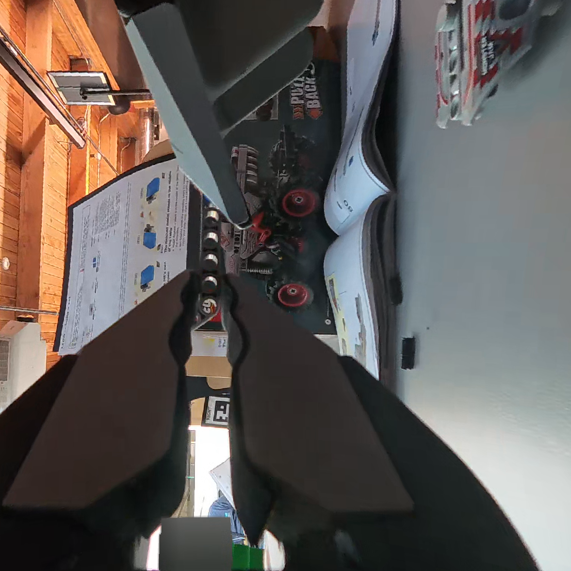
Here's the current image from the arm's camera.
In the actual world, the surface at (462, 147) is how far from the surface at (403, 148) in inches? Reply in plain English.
Somewhere around 2.8 inches.
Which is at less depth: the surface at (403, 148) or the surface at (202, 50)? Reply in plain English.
The surface at (202, 50).
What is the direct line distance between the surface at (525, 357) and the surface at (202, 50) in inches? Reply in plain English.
Around 5.2 inches.
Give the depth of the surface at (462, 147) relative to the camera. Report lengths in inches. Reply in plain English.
About 7.2 inches from the camera.
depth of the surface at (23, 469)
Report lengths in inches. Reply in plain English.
Depth: 2.4 inches.
